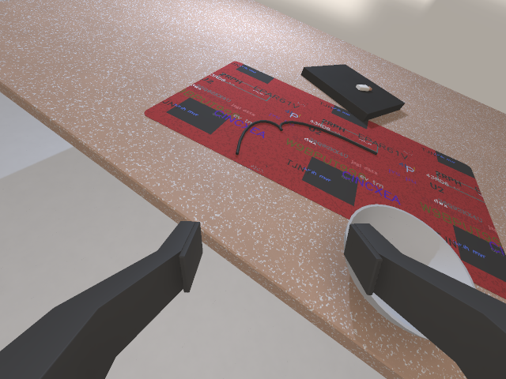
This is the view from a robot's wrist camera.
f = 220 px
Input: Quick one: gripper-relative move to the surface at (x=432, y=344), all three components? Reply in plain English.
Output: 17.5 centimeters to the right, 17.3 centimeters down and 6.1 centimeters forward from the fingertips.
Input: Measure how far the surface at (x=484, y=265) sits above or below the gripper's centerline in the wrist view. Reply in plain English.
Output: 15.7 centimeters down.
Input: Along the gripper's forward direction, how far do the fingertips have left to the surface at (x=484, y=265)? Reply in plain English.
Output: About 16.1 centimeters.
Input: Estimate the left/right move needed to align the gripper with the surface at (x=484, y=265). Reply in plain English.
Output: Looks like 31.7 centimeters to the right.
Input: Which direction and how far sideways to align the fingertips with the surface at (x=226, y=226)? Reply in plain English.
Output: 4.2 centimeters to the left, approximately.
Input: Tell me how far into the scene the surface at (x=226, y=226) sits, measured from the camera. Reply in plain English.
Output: Its depth is about 25.9 centimeters.
